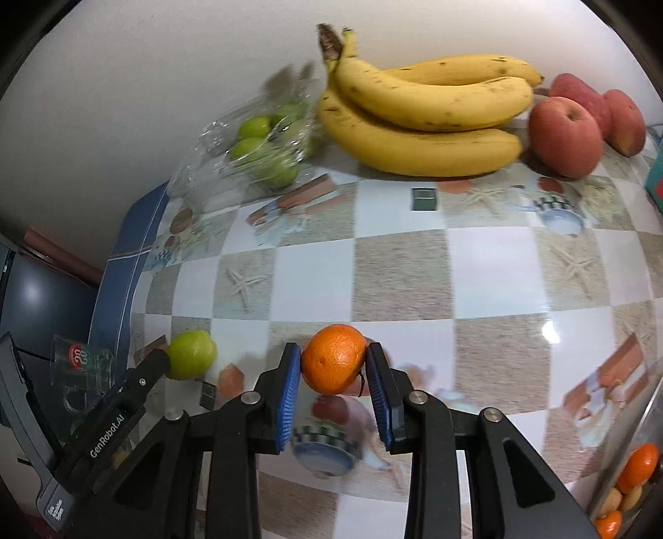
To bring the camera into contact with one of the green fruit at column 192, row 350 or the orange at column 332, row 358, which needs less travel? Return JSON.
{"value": "the orange"}
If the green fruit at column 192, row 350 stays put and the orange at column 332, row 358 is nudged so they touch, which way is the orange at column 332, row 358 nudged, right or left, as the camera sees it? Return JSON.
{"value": "left"}
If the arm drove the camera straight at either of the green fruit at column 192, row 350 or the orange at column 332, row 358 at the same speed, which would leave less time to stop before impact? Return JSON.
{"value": "the orange"}
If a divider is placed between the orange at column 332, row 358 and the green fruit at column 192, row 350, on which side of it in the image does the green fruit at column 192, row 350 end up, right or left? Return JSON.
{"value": "left"}
